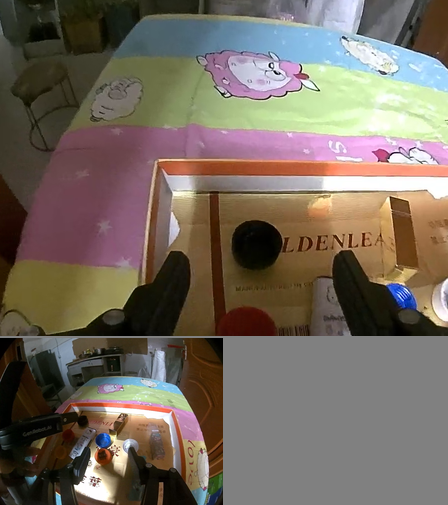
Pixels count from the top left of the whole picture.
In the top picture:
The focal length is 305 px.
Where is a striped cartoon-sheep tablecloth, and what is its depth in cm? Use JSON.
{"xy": [267, 109], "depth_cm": 28.5}
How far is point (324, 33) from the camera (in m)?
0.43
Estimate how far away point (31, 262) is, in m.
0.15
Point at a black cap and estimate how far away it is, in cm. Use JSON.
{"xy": [256, 244], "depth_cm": 17.7}
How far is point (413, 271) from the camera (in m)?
0.17
